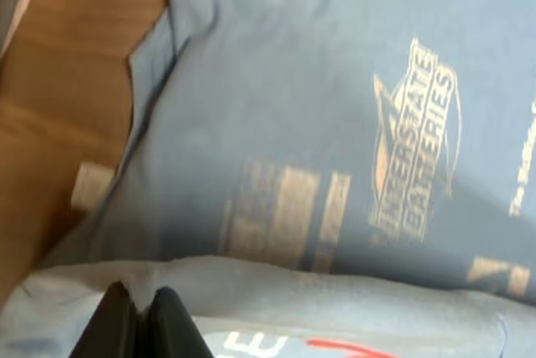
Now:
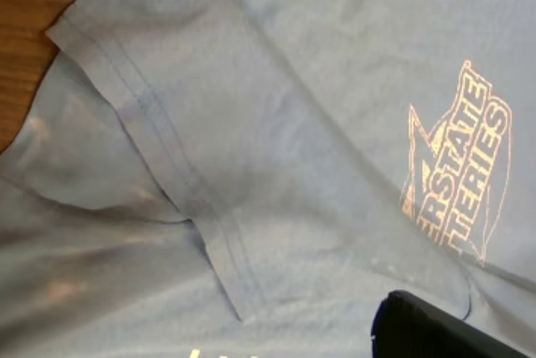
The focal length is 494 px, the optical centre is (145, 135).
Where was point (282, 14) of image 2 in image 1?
[269, 16]
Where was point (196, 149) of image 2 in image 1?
[212, 113]
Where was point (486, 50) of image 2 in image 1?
[430, 35]
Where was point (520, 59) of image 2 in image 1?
[458, 41]
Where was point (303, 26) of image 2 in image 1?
[285, 24]
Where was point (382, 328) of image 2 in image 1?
on the gripper
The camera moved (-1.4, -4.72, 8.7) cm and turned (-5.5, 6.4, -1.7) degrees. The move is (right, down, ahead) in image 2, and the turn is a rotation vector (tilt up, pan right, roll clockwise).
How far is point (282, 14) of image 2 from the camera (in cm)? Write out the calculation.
Match in image 1: (269, 16)
Lens distortion: small
Corrected for the turn = (269, 16) rotated by (5.5, -6.4, 1.7) degrees = (218, -29)
Shift in x = 218 - 282 = -64 px
Pixels from centre = 218 - 145 = 73 px
Depth = (focal length * move right - pixels from centre * move ahead) / shift = (494 * (-1.4) - 73 * 8.7) / (-64) = (-691.6 - 635.1) / (-64) = -1326.7 / (-64) = 20.7 cm
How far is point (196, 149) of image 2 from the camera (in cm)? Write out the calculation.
Match in image 1: (212, 113)
Lens distortion: small
Corrected for the turn = (212, 113) rotated by (5.5, -6.4, 1.7) degrees = (158, 67)
Shift in y = 67 - 149 = -82 px
Pixels from centre = 67 - 135 = -68 px
Depth = (focal length * move down - pixels from centre * move ahead) / shift = (494 * (-4.72) - (-68) * 8.7) / (-82) = (-2331.68 - (-591.6)) / (-82) = -1740.08 / (-82) = 21.2 cm
